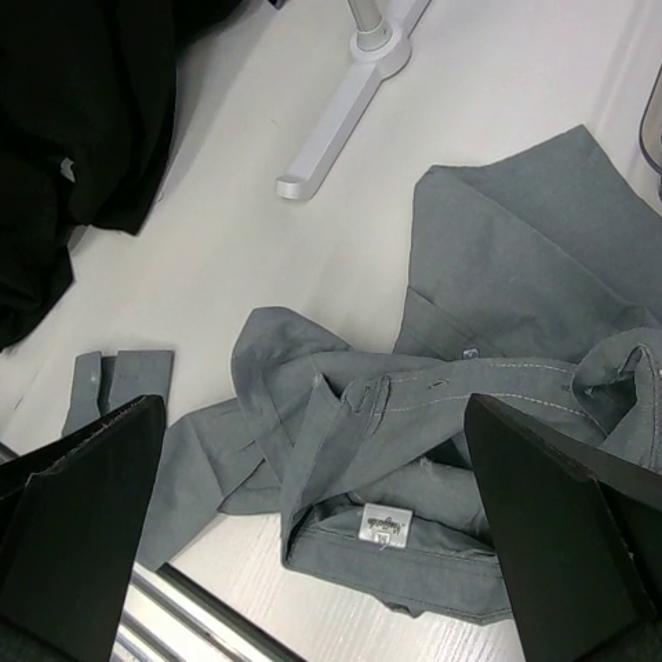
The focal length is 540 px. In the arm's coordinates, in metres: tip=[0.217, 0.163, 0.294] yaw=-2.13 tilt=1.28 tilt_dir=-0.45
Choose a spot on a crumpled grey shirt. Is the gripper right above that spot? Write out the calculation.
Crumpled grey shirt: at (520, 276)
Spot straight below the gripper: (430, 489)
Gap right in the picture ~ 0.072 m
Gap up in the picture ~ 0.162 m
Picture right, in the arm's axes = (cos(yaw), sin(yaw)) = (cos(-2.13), sin(-2.13)) = (-0.531, -0.848)
Picture up, in the arm's axes = (-sin(yaw), cos(yaw)) = (0.848, -0.531)
Move = gap right * picture right + gap up * picture up = 0.072 * (-0.531, -0.848) + 0.162 * (0.848, -0.531) = (0.099, -0.147) m
Goal = tip + move = (0.217, 0.163) + (0.099, -0.147) = (0.316, 0.016) m
Distance to move = sqrt(0.099**2 + (-0.147)**2) = 0.177 m
Lined up (within 0.02 m)? 0.177 >= 0.02, so no
